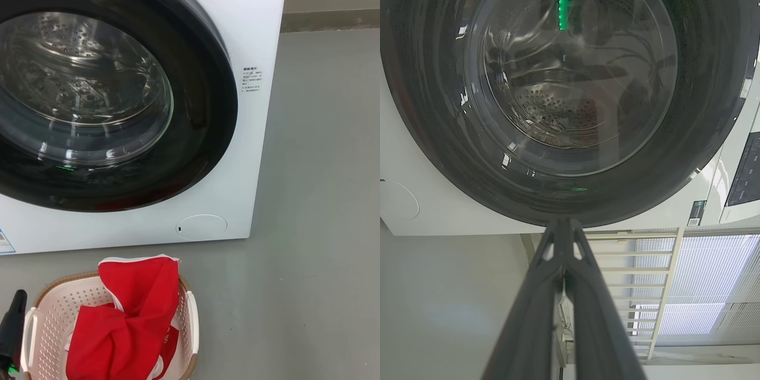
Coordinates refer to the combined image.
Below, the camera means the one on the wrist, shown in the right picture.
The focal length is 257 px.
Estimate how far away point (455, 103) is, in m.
0.36
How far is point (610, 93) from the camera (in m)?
0.37
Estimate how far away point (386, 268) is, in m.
0.56
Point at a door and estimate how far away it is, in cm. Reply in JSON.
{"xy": [568, 180], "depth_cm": 41.7}
